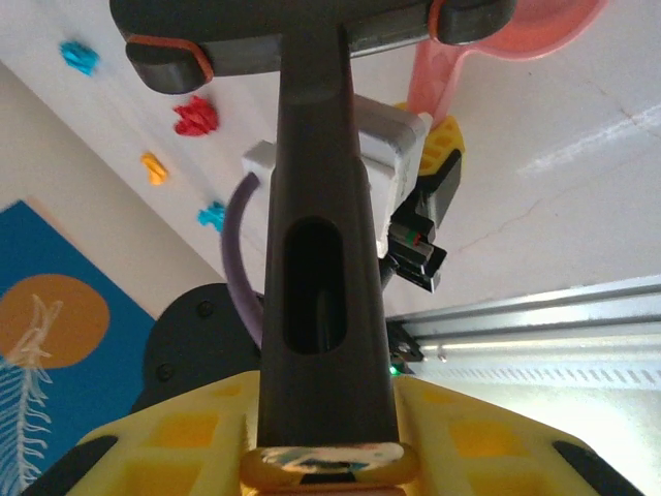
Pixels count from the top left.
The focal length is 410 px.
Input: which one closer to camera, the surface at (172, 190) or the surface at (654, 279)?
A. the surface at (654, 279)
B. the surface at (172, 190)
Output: A. the surface at (654, 279)
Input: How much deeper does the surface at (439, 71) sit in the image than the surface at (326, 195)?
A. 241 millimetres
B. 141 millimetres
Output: B. 141 millimetres
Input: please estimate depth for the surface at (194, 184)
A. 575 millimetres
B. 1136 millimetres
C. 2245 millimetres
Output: A. 575 millimetres
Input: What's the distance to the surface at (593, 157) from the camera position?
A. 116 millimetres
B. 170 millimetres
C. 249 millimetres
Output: C. 249 millimetres
